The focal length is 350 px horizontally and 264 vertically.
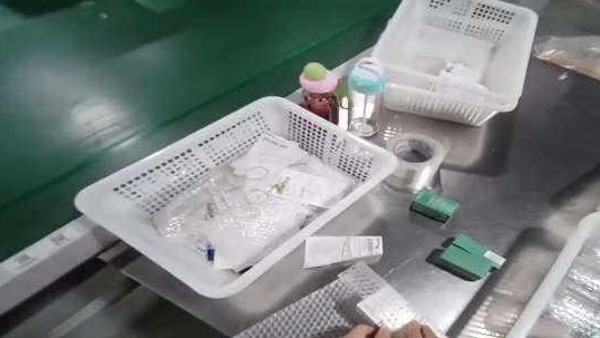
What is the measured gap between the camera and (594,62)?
1299 millimetres

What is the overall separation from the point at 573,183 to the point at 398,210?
0.416 metres

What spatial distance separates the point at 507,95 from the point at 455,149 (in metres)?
0.232

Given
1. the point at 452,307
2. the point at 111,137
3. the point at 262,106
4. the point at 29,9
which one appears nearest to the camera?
the point at 452,307

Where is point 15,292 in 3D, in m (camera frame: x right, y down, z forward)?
(-0.400, 0.245, 0.600)

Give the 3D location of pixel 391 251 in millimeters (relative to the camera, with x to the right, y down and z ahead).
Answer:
(167, 200, 610)

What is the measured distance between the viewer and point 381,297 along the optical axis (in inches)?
18.62

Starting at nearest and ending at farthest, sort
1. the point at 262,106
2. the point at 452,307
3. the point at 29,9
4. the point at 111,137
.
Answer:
the point at 452,307 → the point at 262,106 → the point at 111,137 → the point at 29,9

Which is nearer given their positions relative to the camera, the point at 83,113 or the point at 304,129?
the point at 304,129

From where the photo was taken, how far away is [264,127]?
753 millimetres

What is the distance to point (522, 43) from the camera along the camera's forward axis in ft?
2.497

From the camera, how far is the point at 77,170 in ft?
2.533

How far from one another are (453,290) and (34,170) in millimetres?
794

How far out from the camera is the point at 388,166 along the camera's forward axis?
590 millimetres

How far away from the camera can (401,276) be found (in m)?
0.573

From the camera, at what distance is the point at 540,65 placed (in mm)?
914

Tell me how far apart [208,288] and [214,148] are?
1.117ft

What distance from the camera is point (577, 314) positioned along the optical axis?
370 mm

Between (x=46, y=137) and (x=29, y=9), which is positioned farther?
(x=29, y=9)

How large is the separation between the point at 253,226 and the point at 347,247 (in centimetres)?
16.7

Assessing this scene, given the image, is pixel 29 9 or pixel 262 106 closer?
pixel 262 106

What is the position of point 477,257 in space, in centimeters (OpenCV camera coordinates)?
(29.5, 19.3, 52.4)

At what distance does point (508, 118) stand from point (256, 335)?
84.0cm
